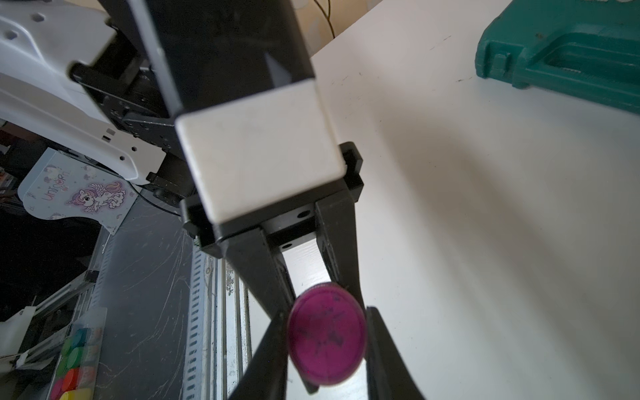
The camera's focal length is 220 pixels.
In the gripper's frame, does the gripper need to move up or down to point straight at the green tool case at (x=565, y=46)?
up
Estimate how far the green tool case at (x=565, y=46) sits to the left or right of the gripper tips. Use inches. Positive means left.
-10.0
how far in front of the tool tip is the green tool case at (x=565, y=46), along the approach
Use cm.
21.8
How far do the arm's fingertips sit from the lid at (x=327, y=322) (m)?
0.004
